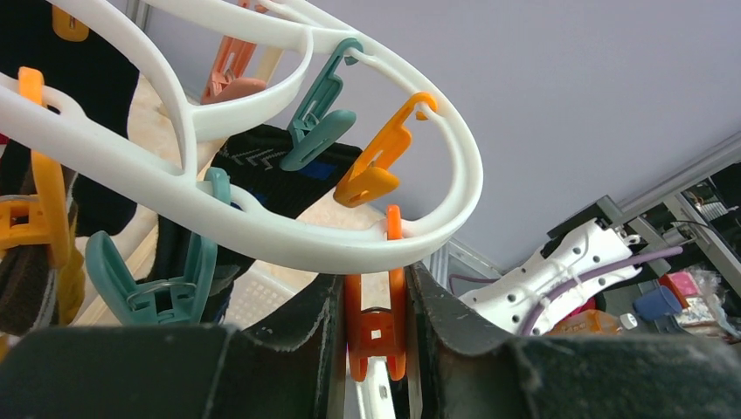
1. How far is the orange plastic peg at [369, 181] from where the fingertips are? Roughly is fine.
0.03 meters.
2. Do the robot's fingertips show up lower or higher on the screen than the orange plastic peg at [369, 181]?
Lower.
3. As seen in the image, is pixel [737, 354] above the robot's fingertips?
No.
